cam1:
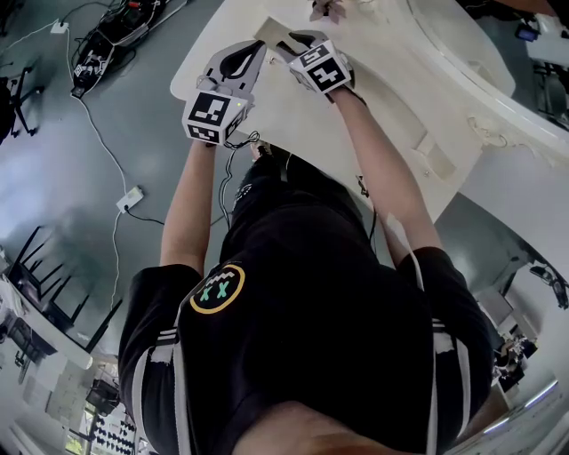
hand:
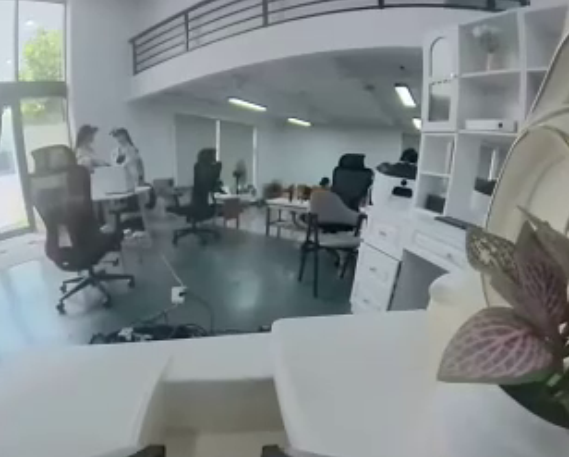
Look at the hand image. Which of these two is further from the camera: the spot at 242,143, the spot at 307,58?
The spot at 242,143
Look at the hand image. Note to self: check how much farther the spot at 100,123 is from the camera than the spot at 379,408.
Approximately 421 cm
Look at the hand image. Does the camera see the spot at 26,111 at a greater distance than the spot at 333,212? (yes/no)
Yes
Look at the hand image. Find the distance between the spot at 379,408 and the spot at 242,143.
Approximately 550 cm
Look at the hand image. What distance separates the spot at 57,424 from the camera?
Approximately 14 cm
